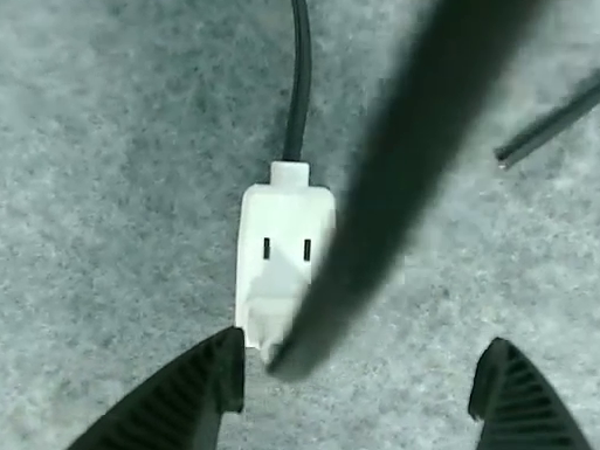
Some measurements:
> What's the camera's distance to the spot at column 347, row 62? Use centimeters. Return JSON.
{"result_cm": 16.6}
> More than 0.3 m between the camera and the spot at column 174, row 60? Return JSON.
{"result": false}
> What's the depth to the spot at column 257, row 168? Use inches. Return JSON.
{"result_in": 6.7}
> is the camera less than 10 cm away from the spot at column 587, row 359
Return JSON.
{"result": false}
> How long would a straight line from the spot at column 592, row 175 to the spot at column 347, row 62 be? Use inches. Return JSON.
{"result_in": 3.3}
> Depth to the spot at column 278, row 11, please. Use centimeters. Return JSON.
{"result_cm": 16.5}
